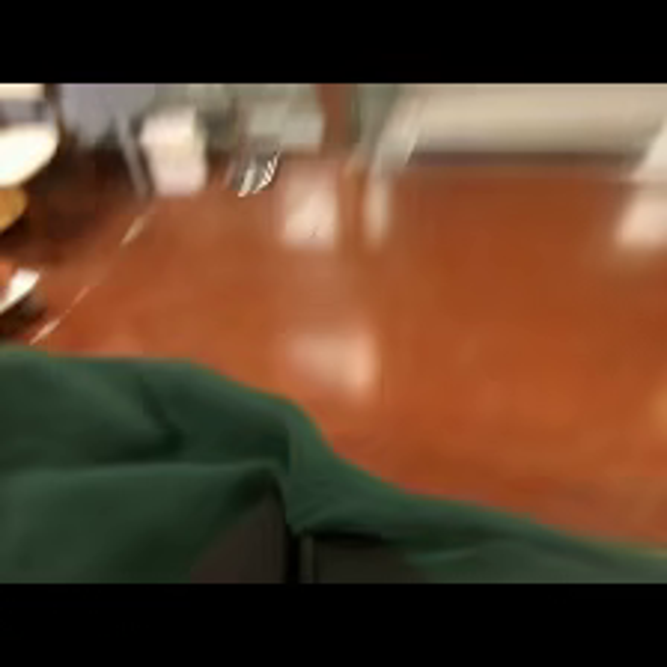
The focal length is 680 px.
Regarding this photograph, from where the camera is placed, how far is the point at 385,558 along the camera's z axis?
142 mm
